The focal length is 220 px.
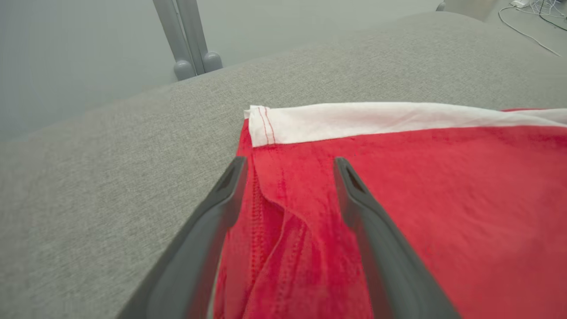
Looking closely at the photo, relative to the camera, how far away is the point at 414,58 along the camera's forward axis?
0.263 meters

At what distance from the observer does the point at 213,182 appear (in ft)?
0.470

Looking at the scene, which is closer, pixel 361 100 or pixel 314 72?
pixel 361 100

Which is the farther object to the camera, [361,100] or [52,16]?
[52,16]

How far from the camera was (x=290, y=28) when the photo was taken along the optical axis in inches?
22.38

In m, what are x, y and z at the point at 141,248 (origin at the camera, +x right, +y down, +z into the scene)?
(-0.078, 0.053, 0.117)

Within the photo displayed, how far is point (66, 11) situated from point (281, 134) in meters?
0.437

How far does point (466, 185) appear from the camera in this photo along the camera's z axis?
0.422 ft

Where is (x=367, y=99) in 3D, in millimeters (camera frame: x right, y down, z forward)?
(79, -49, 202)

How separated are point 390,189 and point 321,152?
47 millimetres

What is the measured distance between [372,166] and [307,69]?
0.472 feet

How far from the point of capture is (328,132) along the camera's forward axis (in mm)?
154

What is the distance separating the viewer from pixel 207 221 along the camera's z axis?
0.071 m

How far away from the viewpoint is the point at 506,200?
0.122 m

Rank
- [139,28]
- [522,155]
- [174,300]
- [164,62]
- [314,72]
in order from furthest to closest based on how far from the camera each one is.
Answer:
1. [164,62]
2. [139,28]
3. [314,72]
4. [522,155]
5. [174,300]

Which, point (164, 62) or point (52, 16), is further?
point (164, 62)

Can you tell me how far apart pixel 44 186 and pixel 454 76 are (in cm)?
38.4

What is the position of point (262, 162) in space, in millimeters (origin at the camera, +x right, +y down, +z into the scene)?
(-13, 7, 140)

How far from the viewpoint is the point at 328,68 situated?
24.2 centimetres

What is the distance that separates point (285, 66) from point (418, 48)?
0.187 m

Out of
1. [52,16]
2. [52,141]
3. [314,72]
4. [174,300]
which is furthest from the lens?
[52,16]

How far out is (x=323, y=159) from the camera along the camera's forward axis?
0.466 feet

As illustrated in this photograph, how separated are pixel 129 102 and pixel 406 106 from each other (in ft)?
0.804
